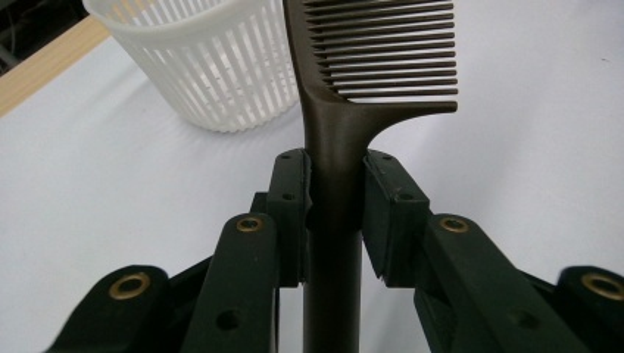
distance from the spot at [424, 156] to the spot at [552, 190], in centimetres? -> 7.0 cm
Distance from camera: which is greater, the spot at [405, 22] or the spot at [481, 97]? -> the spot at [481, 97]
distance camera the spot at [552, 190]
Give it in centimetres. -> 17.6 cm
